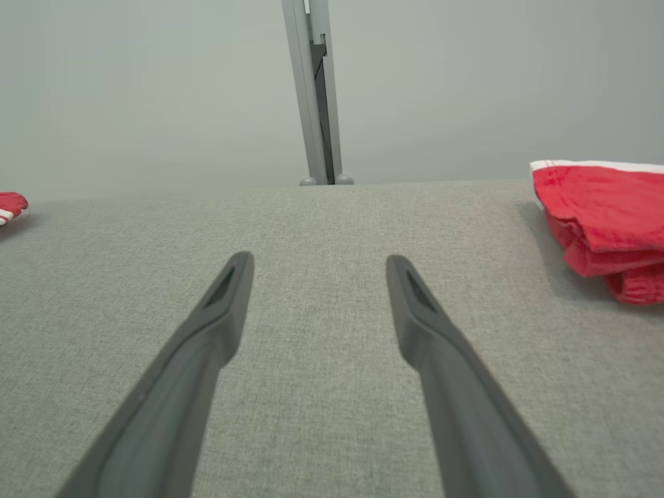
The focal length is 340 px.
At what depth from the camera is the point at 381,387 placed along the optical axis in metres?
0.182

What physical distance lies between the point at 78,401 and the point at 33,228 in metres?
0.328

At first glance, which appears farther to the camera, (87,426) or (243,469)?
(87,426)

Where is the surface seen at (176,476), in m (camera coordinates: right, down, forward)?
(-0.027, 0.039, 0.056)

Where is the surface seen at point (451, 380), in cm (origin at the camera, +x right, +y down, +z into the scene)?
(2.4, 2.6, 6.8)

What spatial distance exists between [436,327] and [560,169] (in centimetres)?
27.4

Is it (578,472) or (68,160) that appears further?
(68,160)

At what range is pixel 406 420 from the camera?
0.167m

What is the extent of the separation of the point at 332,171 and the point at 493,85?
1.094 ft

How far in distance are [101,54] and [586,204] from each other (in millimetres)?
812

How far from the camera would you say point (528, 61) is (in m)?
0.553

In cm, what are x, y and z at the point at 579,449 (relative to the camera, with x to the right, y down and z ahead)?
(11.0, 9.0, 14.9)

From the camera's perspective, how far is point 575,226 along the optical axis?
0.212 m

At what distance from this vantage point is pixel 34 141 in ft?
2.470

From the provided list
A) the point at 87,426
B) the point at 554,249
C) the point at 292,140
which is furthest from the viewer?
the point at 292,140

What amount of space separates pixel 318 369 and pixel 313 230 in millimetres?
152

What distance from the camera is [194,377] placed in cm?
6.7

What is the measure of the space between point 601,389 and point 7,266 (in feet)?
1.628

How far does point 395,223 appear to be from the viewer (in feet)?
1.031

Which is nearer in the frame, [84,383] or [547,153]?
[84,383]

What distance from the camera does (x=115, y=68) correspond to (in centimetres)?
63.7

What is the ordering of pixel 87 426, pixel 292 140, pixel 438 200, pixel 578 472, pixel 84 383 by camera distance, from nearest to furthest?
pixel 578 472 → pixel 87 426 → pixel 84 383 → pixel 438 200 → pixel 292 140

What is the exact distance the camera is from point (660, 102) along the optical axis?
55.8 cm
